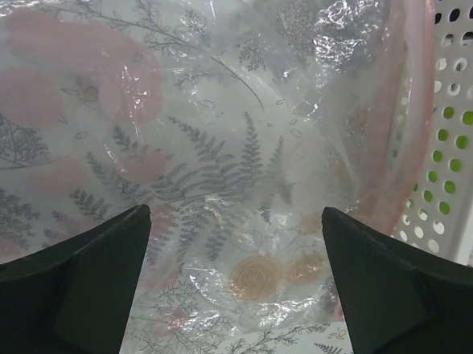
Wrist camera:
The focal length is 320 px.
How far would the fingers have to move in a straight line to touch the white basket located at (442, 217) in centimetres?
Answer: 10.3
